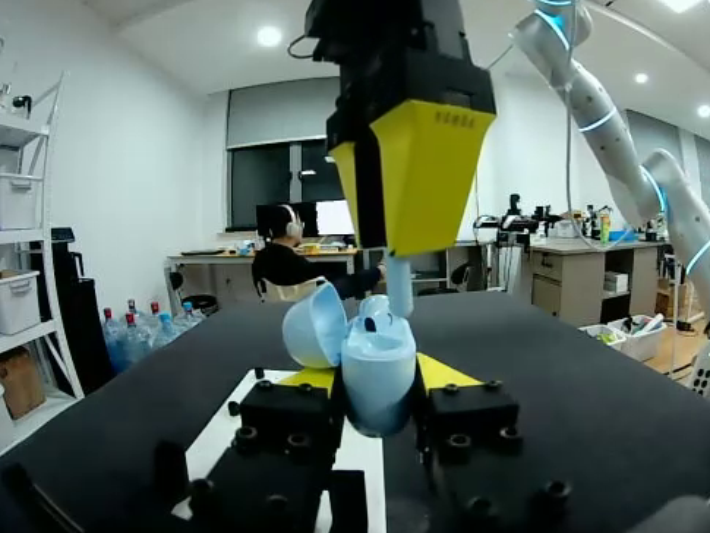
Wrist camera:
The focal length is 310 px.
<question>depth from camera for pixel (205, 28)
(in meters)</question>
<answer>The depth is 1.586 meters.</answer>
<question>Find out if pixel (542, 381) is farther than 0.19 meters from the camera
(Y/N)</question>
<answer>Y</answer>
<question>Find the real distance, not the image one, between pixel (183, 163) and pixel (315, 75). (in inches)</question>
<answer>Estimated: 62.1 inches.</answer>
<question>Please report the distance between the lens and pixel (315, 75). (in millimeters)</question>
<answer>Its depth is about 2648 millimeters.</answer>
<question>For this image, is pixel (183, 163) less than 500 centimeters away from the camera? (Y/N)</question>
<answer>Y</answer>
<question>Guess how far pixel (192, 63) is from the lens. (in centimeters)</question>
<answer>Roughly 203.1 centimeters from the viewpoint.</answer>
